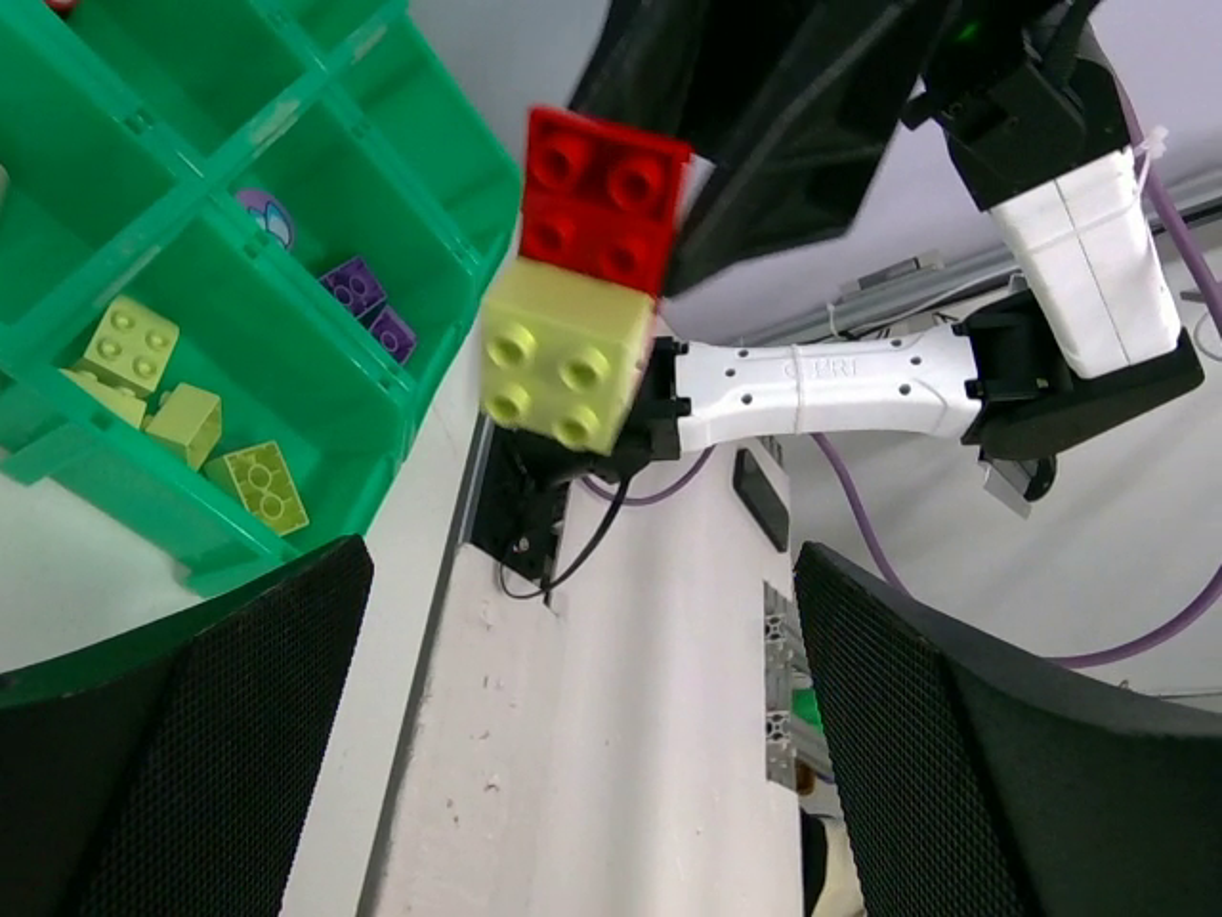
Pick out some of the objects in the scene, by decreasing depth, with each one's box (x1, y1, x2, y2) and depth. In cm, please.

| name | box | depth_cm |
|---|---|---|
| purple toy brick | [370, 308, 416, 365] | 47.6 |
| purple toy brick | [321, 256, 386, 319] | 45.6 |
| green plastic bin | [0, 0, 521, 596] | 32.3 |

